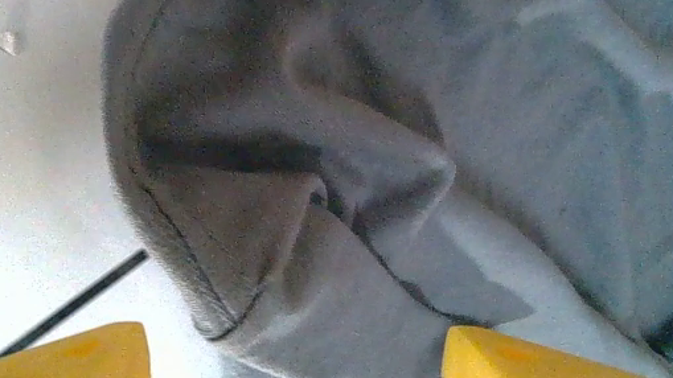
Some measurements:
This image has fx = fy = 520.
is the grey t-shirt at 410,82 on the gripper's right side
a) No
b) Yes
b)
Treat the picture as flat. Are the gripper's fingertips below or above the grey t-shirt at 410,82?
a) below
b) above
a)
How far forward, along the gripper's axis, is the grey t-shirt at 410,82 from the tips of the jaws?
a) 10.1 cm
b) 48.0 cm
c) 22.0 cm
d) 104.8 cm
a)
